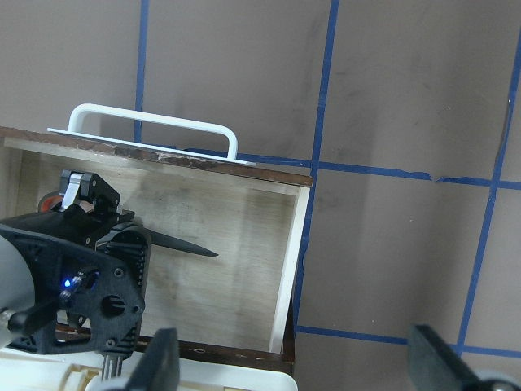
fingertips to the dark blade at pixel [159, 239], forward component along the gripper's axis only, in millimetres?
about 238 millimetres

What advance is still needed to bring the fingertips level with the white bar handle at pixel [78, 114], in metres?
about 0.220 metres

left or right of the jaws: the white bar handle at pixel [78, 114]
left

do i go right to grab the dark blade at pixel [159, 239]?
no

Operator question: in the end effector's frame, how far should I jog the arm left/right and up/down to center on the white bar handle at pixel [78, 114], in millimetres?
192 millimetres to the left, then 118 millimetres up

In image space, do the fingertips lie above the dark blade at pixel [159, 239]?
no

